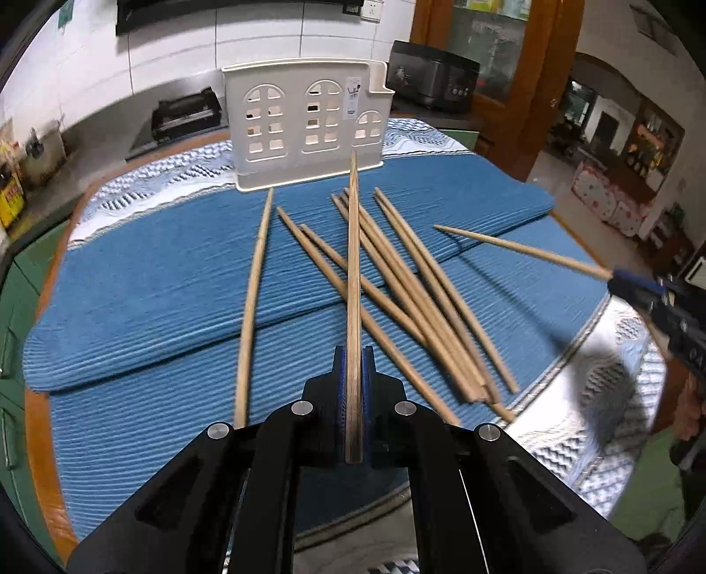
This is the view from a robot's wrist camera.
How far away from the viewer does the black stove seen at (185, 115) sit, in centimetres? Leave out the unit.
52.6
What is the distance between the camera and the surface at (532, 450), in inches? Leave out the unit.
5.5
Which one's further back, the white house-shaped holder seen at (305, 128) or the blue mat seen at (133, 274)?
white house-shaped holder
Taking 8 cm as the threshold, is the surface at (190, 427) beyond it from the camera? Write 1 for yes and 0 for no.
1
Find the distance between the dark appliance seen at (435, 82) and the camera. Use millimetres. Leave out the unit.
668
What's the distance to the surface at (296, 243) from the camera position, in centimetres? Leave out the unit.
23.0
